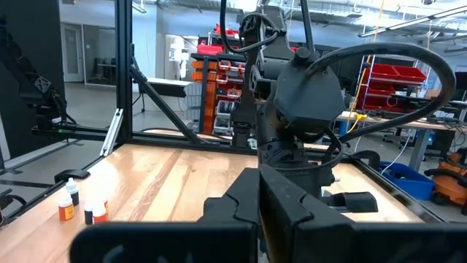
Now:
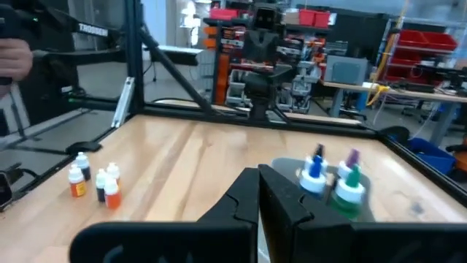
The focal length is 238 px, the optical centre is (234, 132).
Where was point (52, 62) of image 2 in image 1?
[45, 95]
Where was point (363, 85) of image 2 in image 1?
[342, 114]
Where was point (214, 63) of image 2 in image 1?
[201, 94]
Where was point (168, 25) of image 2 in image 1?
[157, 59]
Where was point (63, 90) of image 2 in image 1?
[53, 121]
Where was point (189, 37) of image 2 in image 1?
[178, 70]
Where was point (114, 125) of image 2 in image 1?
[102, 153]
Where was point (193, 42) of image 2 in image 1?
[182, 75]
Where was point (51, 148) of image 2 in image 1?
[31, 181]
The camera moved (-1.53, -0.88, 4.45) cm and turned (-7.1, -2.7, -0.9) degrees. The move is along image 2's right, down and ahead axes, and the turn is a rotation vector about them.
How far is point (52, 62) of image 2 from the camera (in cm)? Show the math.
Match in image 1: (45, 95)
Lens distortion: small
With the camera's turn undone = (45, 95) rotated by (7.1, 2.7, 0.9) degrees = (59, 63)
Parallax in x = 59 - 52 = 7 px, too small to triangulate
Depth by eye ≈ 63.7 cm
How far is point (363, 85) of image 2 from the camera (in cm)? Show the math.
Match in image 1: (342, 114)
Lens distortion: small
With the camera's turn undone = (342, 114) rotated by (7.1, 2.7, 0.9) degrees = (358, 85)
Parallax in x = 358 - 363 = -5 px, too small to triangulate
Depth by eye ≈ 212.2 cm
